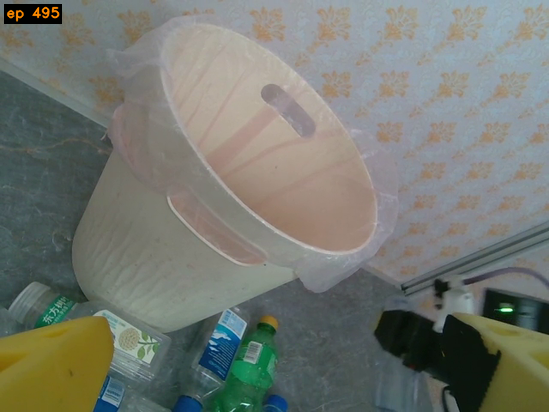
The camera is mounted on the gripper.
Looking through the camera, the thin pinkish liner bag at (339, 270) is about 11.0 inches away.
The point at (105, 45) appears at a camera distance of 19.9 inches.
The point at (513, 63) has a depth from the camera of 20.2 inches.
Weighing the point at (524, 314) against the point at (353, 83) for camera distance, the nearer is the point at (524, 314).
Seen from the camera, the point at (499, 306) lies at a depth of 13.6 inches.
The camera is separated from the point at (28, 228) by 16.0 inches.
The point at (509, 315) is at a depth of 13.3 inches.
